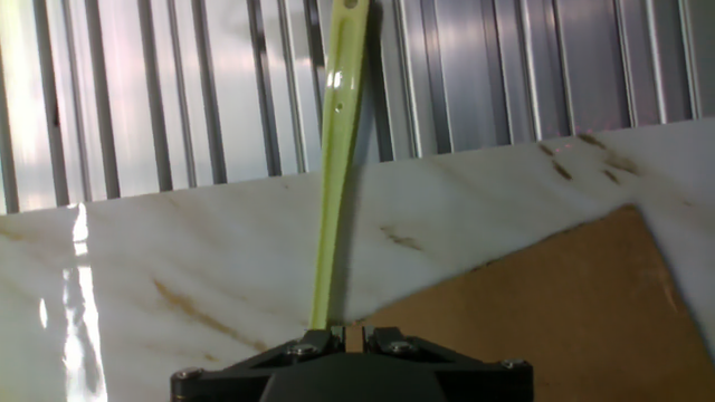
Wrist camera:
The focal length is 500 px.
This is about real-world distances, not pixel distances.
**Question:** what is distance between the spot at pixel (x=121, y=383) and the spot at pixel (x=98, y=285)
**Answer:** 7.2 cm

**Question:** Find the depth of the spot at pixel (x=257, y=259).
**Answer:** 35.4 cm

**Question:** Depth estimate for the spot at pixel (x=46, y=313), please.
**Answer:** 36.7 cm

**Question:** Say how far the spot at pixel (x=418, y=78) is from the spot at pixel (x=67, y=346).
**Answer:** 31.5 cm

